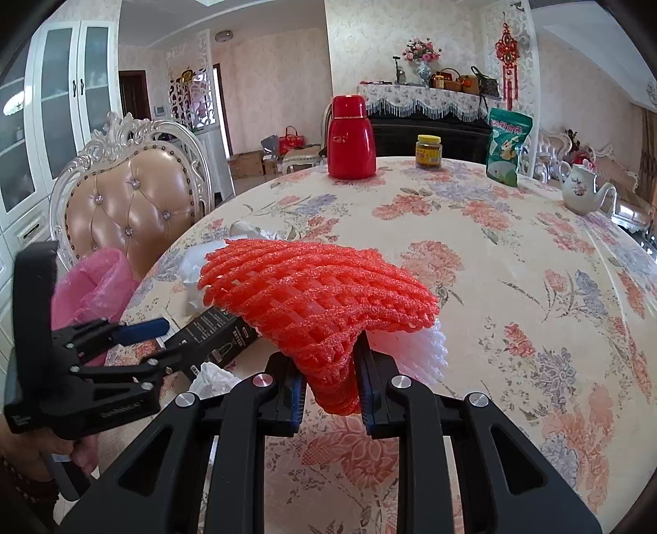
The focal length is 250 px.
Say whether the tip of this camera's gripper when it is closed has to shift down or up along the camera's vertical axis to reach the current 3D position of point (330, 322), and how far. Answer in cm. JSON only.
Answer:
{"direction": "up", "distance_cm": 2.0}

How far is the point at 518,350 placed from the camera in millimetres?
197

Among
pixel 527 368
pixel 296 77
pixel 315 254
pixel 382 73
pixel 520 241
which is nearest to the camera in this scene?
pixel 315 254

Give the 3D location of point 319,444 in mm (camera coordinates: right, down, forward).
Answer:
(-8, 128, 156)

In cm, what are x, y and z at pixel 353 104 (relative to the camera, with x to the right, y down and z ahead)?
(6.0, -43.2, 55.3)

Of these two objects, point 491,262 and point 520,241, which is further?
point 520,241

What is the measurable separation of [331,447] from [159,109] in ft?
12.513

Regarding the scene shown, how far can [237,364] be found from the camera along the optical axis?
8.58 inches

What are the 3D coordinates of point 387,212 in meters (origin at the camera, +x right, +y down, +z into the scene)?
(0.110, -0.111, 0.467)

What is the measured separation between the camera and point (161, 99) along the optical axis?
2.217m

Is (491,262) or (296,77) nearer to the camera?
(491,262)

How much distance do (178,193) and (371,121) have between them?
2000 millimetres

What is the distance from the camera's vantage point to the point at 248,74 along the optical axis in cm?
297.4

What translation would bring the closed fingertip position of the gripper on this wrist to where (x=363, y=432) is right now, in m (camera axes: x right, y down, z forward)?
(0.024, 0.084, 0.032)

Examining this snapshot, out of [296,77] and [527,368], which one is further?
[296,77]

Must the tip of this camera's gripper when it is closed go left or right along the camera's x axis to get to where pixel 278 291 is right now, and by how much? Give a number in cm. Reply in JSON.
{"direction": "left", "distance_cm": 1.8}

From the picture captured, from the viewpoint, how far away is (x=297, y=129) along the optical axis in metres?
3.536

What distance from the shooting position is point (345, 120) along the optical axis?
574 mm

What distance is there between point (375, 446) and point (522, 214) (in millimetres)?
572

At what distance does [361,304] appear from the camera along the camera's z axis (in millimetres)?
87

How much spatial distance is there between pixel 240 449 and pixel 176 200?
69.0cm

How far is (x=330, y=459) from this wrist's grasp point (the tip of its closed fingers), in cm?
10.0

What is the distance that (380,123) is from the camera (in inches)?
77.81

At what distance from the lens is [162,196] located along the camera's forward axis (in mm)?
539

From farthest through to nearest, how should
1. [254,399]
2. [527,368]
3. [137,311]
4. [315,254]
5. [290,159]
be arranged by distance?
[290,159] > [137,311] > [527,368] > [315,254] > [254,399]

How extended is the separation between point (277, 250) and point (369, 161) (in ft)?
2.034

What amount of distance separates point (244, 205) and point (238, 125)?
3.921m
